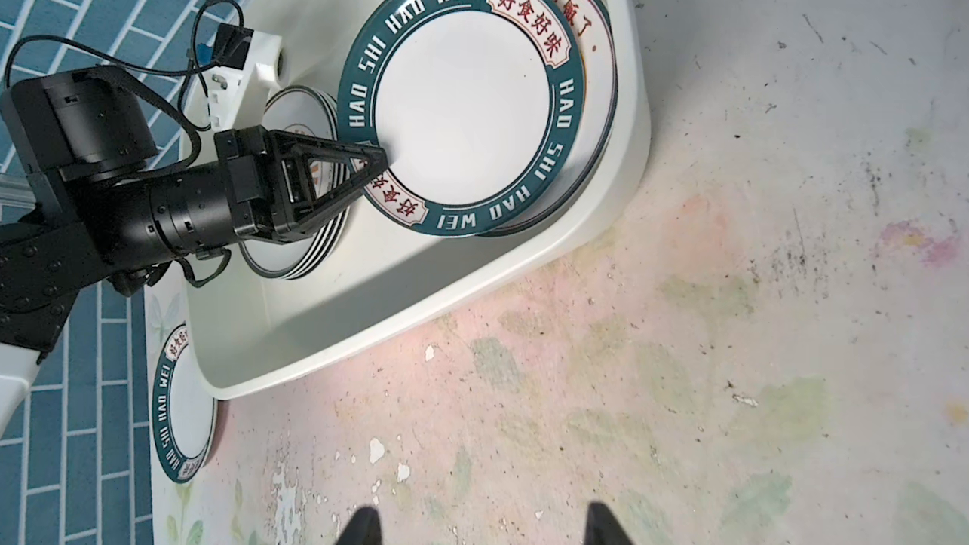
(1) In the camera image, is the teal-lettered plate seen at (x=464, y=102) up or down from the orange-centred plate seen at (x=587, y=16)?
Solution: down
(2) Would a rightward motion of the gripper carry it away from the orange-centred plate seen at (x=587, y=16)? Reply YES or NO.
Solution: NO
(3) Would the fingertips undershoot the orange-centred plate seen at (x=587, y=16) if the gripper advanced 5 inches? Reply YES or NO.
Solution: YES
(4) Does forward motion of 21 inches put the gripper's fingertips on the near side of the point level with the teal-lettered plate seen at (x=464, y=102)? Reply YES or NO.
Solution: NO
